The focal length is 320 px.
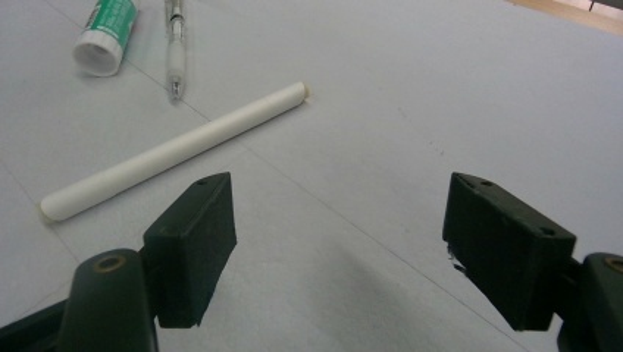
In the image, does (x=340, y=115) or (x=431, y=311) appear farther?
(x=340, y=115)

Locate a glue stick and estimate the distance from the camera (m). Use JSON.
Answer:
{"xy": [106, 33], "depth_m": 0.203}

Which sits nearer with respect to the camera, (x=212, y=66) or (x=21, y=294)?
(x=21, y=294)

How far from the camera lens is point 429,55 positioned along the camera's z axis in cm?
24.4

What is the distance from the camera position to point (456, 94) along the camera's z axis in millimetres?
215

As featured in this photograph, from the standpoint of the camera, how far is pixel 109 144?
0.176m

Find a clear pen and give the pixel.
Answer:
[175,44]

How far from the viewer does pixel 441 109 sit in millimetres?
205

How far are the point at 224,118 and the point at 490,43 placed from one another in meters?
0.224

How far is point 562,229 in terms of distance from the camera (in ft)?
0.220

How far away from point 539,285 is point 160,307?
0.081m

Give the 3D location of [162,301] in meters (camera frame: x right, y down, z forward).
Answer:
(-0.032, 0.027, 0.068)

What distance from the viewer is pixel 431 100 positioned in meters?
0.210

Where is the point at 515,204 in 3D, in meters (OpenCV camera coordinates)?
(0.049, 0.007, 0.077)

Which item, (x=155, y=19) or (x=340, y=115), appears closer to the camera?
(x=340, y=115)

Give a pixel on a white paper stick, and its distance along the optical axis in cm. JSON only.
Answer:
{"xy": [172, 151], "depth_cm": 16.1}

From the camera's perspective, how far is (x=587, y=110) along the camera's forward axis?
8.30 inches

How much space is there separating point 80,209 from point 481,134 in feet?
0.716

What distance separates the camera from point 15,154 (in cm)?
16.9

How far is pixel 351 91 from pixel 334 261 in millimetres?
119
